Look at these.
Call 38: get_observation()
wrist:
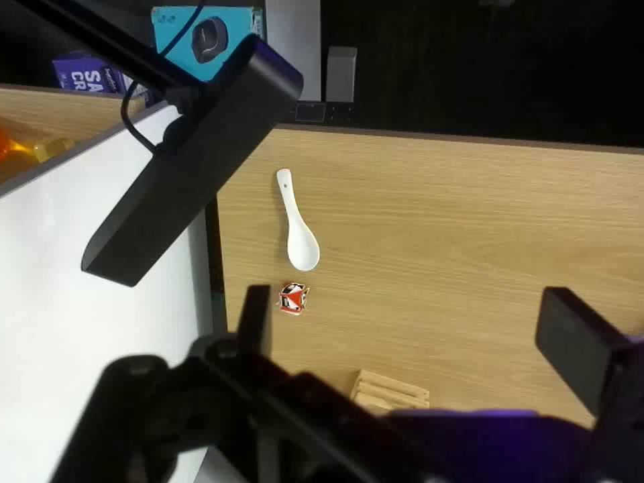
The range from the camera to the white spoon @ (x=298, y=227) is 67.0 cm.
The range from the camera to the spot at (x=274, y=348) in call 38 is 79.2 cm.
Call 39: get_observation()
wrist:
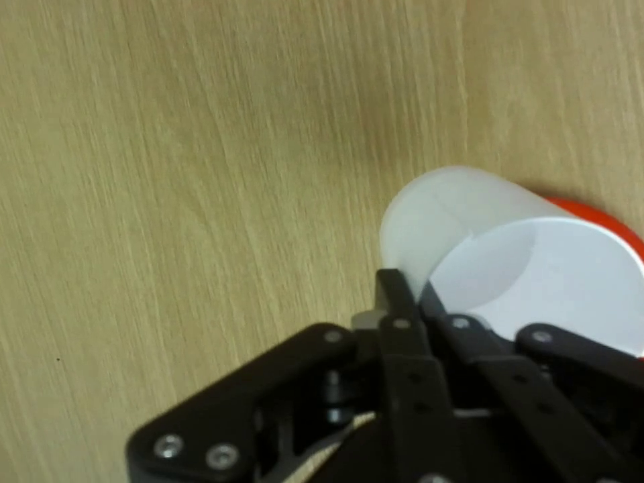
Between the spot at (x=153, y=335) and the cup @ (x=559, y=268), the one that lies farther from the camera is the spot at (x=153, y=335).
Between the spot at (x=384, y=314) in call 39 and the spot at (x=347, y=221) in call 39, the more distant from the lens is the spot at (x=347, y=221) in call 39.
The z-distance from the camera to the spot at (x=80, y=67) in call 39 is 30.5 cm.
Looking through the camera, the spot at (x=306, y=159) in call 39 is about 29.1 cm away.
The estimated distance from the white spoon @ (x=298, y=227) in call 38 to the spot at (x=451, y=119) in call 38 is 82.1 cm.
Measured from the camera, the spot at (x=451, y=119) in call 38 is 132.9 cm away.
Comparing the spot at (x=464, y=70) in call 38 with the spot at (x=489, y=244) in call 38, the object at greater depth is the spot at (x=464, y=70) in call 38.
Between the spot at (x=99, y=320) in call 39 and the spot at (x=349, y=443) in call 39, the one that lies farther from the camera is the spot at (x=99, y=320) in call 39.
